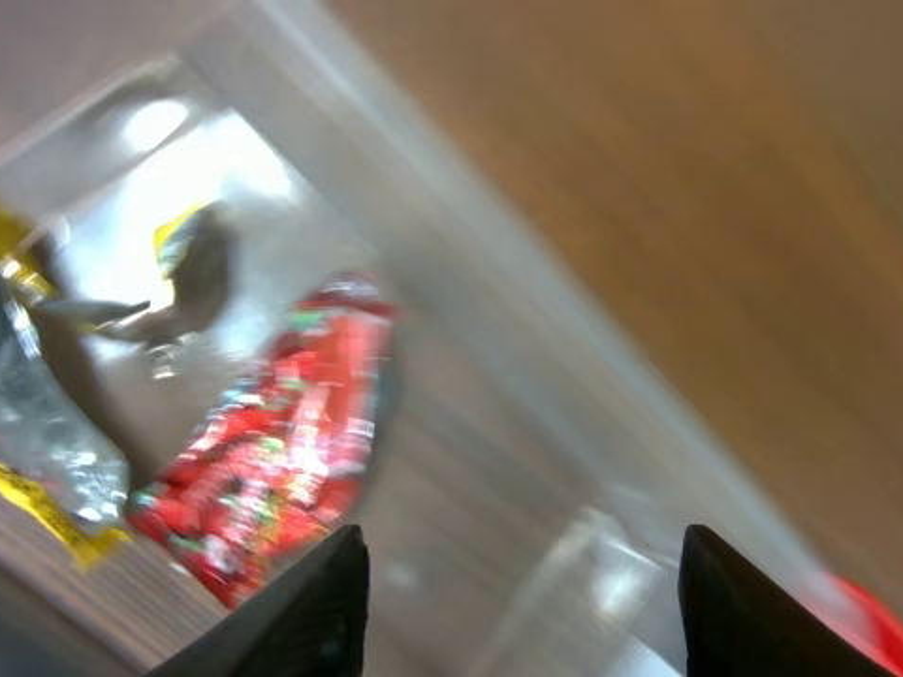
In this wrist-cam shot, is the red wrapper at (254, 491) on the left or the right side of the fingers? left
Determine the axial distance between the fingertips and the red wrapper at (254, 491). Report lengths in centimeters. 9.0
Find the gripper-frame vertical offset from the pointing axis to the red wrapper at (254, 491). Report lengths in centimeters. 6.3 down
